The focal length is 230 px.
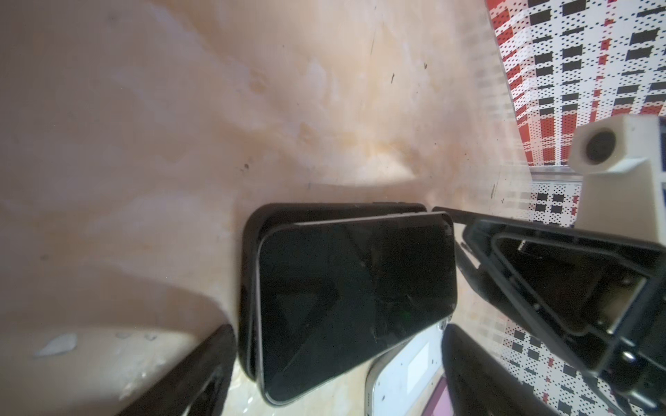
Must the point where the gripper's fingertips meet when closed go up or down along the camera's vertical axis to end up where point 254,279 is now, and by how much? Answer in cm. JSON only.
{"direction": "up", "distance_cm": 2.3}

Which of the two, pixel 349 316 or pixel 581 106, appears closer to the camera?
pixel 349 316

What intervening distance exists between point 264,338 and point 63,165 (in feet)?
0.267

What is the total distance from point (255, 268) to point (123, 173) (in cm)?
5.0

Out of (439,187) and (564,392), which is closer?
(439,187)

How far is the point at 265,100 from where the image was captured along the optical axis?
3.85 inches

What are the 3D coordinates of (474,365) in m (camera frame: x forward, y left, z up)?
(0.071, -0.041, -0.045)

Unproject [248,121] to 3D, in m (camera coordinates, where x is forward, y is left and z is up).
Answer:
(0.094, 0.036, 0.031)

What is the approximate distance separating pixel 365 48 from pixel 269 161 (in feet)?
0.287

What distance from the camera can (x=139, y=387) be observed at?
0.256ft

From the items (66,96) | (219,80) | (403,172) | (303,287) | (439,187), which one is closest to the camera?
(66,96)

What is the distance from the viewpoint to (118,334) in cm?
7.3

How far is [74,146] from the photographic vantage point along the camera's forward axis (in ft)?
0.205

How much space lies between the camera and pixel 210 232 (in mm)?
88

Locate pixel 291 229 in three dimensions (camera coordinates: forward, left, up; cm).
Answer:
(10.1, 2.0, -1.0)

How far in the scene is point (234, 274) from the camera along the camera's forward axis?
3.79 inches

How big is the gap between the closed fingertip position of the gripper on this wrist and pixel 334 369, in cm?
3.4

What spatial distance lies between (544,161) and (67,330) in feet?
2.801

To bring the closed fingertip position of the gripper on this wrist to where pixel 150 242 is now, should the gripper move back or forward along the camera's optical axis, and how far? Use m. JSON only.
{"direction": "back", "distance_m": 0.018}

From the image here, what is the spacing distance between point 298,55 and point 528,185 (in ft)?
2.303

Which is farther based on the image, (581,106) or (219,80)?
(581,106)

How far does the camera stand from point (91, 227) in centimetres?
6.6

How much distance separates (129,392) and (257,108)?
0.102m

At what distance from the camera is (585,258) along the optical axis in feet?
0.409

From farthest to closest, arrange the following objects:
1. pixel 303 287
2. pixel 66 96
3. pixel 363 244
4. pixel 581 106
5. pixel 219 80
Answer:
pixel 581 106
pixel 363 244
pixel 303 287
pixel 219 80
pixel 66 96

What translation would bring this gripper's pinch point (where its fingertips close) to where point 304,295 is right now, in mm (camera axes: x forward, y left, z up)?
(12, 14, 13)

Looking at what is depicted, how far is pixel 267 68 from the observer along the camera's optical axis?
9.7 centimetres
